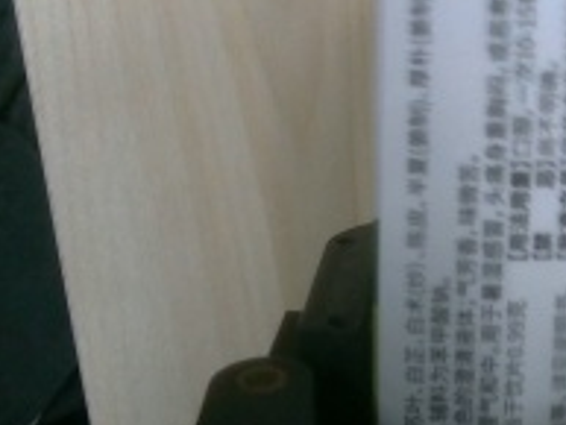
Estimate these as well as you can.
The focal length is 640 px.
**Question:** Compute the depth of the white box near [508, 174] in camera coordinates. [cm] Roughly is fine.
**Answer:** 6 cm.

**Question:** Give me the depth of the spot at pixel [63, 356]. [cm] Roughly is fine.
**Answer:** 28 cm.

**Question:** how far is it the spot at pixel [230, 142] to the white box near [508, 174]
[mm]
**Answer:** 106 mm.

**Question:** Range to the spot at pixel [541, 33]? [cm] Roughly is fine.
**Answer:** 6 cm.

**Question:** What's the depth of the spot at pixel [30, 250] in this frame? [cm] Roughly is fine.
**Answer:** 26 cm.

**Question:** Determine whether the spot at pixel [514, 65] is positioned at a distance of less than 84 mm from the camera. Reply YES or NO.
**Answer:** YES.

